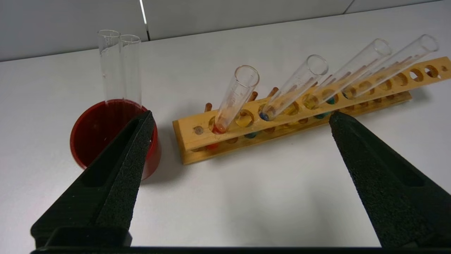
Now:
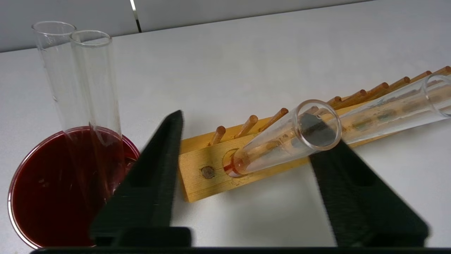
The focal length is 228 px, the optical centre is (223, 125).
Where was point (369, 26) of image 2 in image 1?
[333, 35]
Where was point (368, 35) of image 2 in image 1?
[332, 42]
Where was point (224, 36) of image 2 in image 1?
[214, 43]
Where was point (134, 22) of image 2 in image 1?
[145, 32]
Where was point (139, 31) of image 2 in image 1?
[149, 39]
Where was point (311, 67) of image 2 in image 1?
[284, 67]
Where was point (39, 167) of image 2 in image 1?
[86, 125]
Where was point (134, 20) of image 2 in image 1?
[145, 31]
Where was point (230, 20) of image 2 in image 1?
[219, 31]
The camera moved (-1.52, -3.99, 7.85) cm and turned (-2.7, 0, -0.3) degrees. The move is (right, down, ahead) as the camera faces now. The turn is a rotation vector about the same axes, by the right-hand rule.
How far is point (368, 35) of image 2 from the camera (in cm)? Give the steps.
In image 1: (332, 42)
Lens distortion: small
Corrected for the turn = (332, 42) rotated by (2.7, 0, 0.3) degrees = (334, 30)
Disparity in x = 334 - 368 = -34 px
Pixels from centre = 334 - 223 = 111 px
Depth = (focal length × move right - pixels from centre × move ahead) / disparity = (228 × (-1.52) - 111 × 7.85) / (-34) = (-346.56 - 871.35) / (-34) = -1217.91 / (-34) = 35.8 cm
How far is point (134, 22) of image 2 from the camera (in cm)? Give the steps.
In image 1: (145, 32)
Lens distortion: small
Corrected for the turn = (145, 32) rotated by (2.7, 0, 0.3) degrees = (144, 19)
Disparity in x = 144 - 134 = 10 px
Pixels from centre = 144 - 223 = -79 px
Depth = (focal length × move right - pixels from centre × move ahead) / disparity = (228 × (-1.52) - (-79) × 7.85) / 10 = (-346.56 - (-620.15)) / 10 = 273.59 / 10 = 27.4 cm
